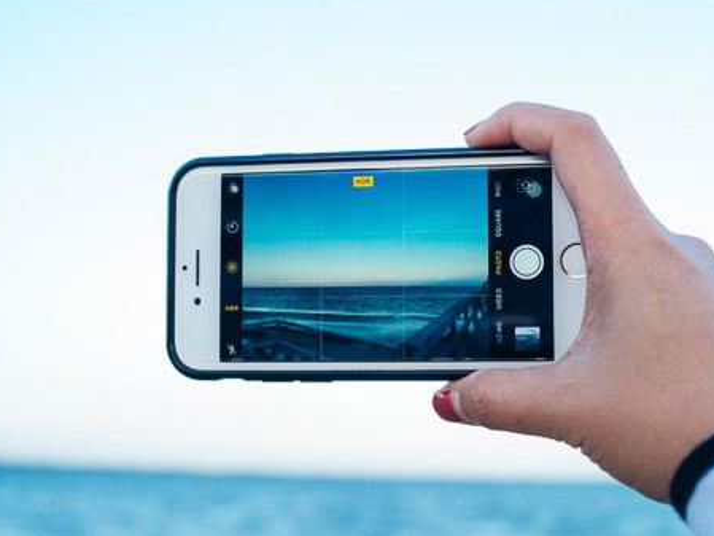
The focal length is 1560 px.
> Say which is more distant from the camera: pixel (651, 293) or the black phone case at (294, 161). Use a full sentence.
For pixel (651, 293) versus the black phone case at (294, 161), the deeper object is the black phone case at (294, 161).
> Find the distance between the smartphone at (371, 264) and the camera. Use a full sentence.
The smartphone at (371, 264) lies at roughly 50.1 centimetres from the camera.
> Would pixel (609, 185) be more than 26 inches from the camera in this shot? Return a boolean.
false
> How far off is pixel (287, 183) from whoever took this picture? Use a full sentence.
Measured from the camera, pixel (287, 183) is 50.8 centimetres away.
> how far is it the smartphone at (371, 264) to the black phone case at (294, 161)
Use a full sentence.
The straight-line distance between the smartphone at (371, 264) and the black phone case at (294, 161) is 4.2 centimetres.
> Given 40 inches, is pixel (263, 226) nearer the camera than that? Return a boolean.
true
